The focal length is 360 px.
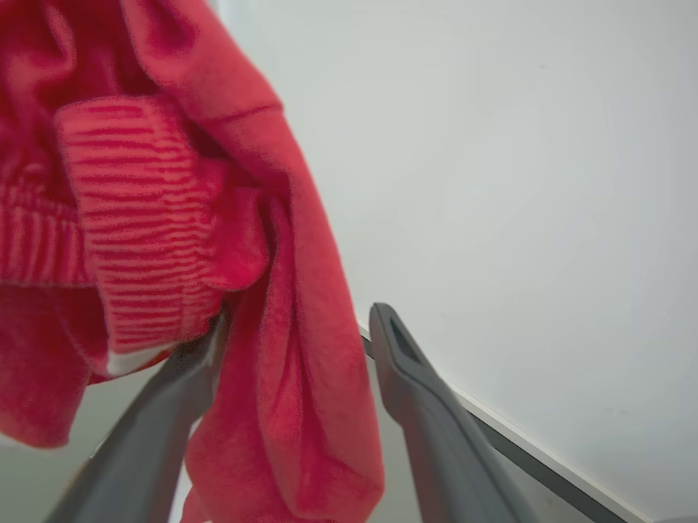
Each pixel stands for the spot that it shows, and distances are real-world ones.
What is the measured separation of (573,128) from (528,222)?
0.12 m

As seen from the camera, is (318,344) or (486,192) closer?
(318,344)

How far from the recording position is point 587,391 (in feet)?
1.56

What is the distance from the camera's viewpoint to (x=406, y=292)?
60.5cm

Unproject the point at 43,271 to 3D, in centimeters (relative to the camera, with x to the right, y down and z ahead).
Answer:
(-6.7, 0.2, 7.0)

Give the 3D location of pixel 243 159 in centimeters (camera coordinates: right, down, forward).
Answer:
(-2.6, -2.5, 8.6)

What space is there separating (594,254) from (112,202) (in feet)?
1.70

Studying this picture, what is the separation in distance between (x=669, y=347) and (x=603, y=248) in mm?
131

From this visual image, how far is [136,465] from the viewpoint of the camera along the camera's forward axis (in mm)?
56

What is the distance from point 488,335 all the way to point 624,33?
0.38m

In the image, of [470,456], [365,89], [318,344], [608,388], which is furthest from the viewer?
[365,89]

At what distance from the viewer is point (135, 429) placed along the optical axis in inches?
2.42

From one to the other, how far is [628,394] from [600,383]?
0.03 meters

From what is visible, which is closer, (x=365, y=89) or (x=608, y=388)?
(x=608, y=388)

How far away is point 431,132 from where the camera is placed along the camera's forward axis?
53.4 centimetres

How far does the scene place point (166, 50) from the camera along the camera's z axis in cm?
7.2

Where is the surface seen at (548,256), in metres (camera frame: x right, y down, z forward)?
(0.254, -0.005, 0.489)

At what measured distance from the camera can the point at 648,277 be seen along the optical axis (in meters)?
0.43

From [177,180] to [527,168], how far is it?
1.599 ft

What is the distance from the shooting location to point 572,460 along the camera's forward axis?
48.2 centimetres

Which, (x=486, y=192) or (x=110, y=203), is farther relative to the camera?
(x=486, y=192)

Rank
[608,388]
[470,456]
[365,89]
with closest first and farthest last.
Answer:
[470,456] → [608,388] → [365,89]

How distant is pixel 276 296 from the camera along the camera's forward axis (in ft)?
0.32
